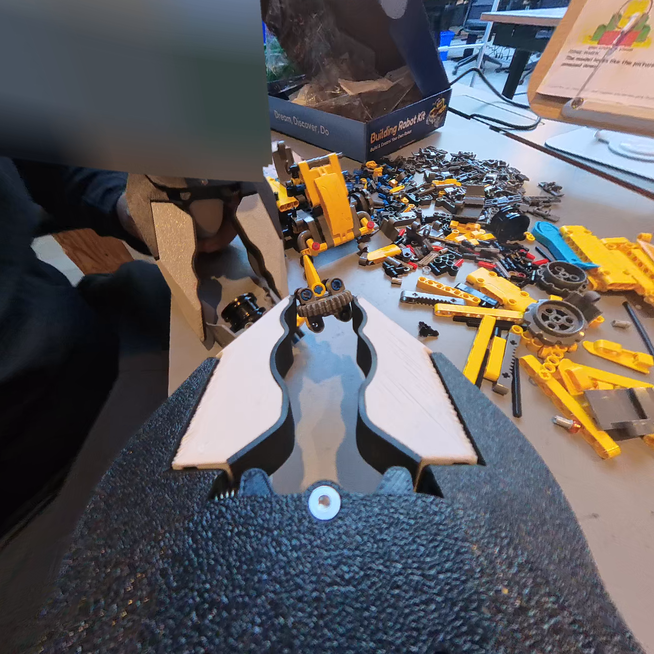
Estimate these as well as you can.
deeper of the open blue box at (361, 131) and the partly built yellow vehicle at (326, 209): the open blue box
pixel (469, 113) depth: 58.8 centimetres
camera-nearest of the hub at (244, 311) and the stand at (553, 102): the hub
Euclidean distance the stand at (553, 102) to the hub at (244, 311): 51.4 centimetres
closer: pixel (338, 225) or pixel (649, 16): pixel (338, 225)
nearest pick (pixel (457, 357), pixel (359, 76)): pixel (457, 357)
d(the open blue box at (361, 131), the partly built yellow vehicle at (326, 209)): 24.4 centimetres
